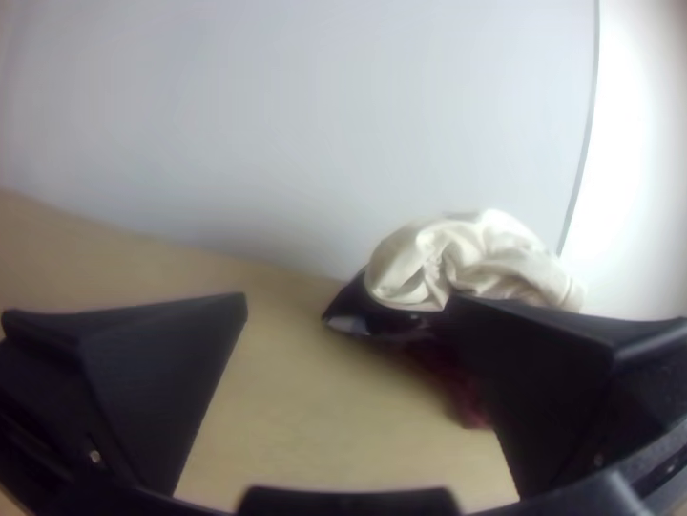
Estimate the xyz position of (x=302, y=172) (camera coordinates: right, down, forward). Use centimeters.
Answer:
(-8.3, -17.2, 64.7)

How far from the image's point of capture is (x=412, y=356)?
39.2 cm

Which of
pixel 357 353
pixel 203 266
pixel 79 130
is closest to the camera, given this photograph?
pixel 357 353

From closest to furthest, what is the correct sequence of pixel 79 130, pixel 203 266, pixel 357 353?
1. pixel 357 353
2. pixel 203 266
3. pixel 79 130

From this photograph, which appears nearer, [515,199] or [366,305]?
[366,305]

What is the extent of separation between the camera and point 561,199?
664 mm

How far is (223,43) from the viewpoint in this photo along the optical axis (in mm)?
554

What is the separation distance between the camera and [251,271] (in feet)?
1.762

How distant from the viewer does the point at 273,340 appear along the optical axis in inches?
14.73

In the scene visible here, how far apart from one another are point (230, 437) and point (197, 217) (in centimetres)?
55.4

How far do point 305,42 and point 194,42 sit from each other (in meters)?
0.257

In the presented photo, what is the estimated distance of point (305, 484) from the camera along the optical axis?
20.2 cm

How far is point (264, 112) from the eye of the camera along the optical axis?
1.990 feet

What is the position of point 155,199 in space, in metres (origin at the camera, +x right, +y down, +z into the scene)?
(-0.437, -0.124, 0.660)

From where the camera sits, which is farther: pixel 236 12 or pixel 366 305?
pixel 236 12

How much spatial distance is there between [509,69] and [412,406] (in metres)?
0.688

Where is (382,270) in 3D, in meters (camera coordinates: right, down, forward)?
(0.037, 0.013, 0.317)

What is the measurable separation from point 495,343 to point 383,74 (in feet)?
2.095

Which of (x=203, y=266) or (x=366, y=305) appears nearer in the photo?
(x=366, y=305)

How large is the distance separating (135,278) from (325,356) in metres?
0.295

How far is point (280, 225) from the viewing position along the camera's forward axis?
0.681 meters

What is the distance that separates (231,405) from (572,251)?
0.836 meters

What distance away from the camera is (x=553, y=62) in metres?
0.555
